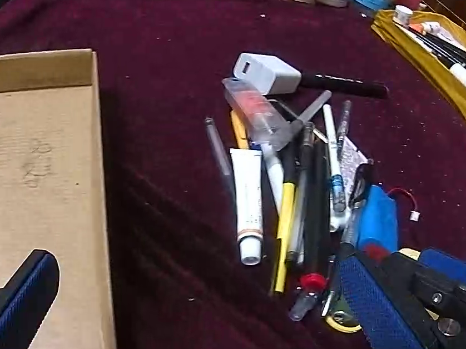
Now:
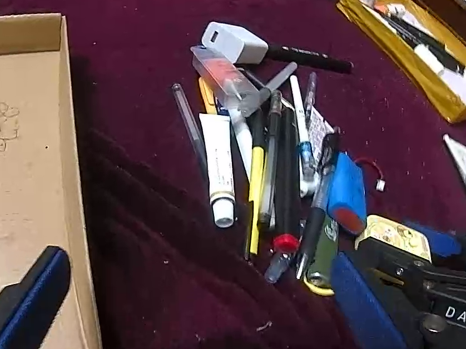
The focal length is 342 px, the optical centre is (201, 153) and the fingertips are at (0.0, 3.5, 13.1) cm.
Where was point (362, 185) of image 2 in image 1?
[395, 217]
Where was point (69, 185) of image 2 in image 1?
[97, 219]
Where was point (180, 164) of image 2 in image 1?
[210, 200]
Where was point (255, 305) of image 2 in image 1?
[279, 341]
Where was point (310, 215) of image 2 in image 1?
[339, 251]
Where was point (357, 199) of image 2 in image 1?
[388, 233]
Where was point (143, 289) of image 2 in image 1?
[168, 324]
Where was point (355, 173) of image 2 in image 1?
[387, 206]
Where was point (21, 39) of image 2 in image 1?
[53, 74]
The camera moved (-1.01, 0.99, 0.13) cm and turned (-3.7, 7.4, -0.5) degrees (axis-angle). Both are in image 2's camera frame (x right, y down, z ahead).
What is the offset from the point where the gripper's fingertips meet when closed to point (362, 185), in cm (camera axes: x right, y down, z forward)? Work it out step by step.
Same point in image 1: (395, 217)
Lens distortion: too large to triangulate
Depth by eye ≈ 25.4 cm
Right of the camera ≈ 13.1 cm
Down from the camera ≈ 2.6 cm
From the fingertips = (right, down, depth) − fingertips = (13.1, 2.6, 25.4) − (0.0, 3.5, 13.1) = (13.1, -0.9, 12.3) cm
Would the fingertips close on that exact spot? no
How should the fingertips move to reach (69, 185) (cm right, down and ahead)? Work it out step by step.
Same point in image 1: (97, 219)
Lens distortion: too large to triangulate
Depth by eye ≈ 18.6 cm
Right of the camera ≈ -7.6 cm
Down from the camera ≈ 1.8 cm
From the fingertips = (right, down, depth) − fingertips = (-7.6, 1.8, 18.6) − (0.0, 3.5, 13.1) = (-7.6, -1.7, 5.5) cm
Would the fingertips close on that exact spot? no
